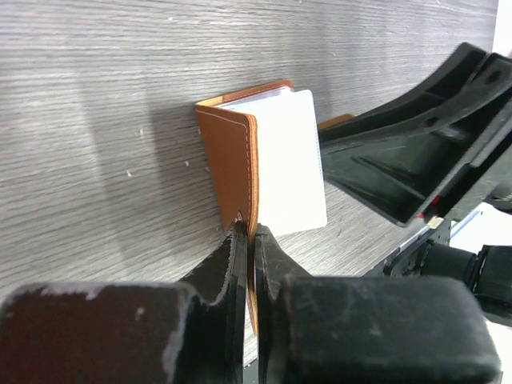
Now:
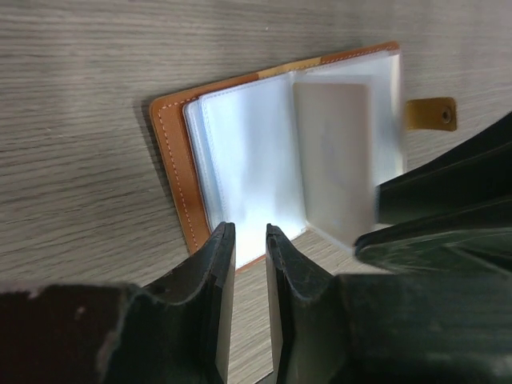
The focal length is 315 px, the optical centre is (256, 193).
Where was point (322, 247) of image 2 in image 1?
hidden
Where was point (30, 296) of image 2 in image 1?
on the gripper
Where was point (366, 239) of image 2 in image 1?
moved
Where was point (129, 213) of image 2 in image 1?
[64, 245]
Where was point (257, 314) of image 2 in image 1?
hidden
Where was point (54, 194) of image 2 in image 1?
out of view
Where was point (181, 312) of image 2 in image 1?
on the gripper
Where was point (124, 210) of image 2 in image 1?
[59, 243]
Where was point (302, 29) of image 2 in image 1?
[221, 65]
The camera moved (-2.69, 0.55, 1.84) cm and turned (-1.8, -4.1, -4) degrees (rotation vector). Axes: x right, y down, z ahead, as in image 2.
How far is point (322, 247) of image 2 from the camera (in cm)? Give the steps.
In image 1: hidden, so can't triangulate
Estimated depth ≈ 22.6 cm
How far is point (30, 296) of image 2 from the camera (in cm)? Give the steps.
In image 1: it moves with the camera, so can't triangulate
Estimated depth ≈ 3.3 cm
